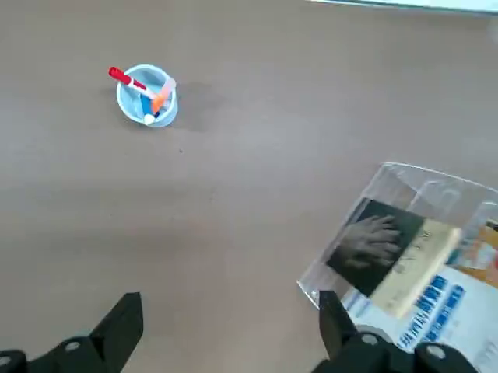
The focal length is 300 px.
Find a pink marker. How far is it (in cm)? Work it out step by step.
Location: (114, 71)
Edge pixels: (109, 69), (155, 97)
Size in pixels = sqrt((155 - 109)**2 + (97 - 69)**2) = 54 px
Real size ~ 8.4 cm
Depth = focal length * real size / size in pixels = 300 * 8.4 / 54 = 46.7 cm
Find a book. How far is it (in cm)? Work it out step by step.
Location: (391, 249)
Edge pixels: (361, 292), (415, 214)
Size in pixels = sqrt((415 - 361)**2 + (292 - 214)**2) = 95 px
Real size ~ 16.0 cm
Depth = focal length * real size / size in pixels = 300 * 16.0 / 95 = 50.5 cm
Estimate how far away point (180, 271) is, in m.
0.60
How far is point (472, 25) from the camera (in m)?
0.63
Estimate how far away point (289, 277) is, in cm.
62.8
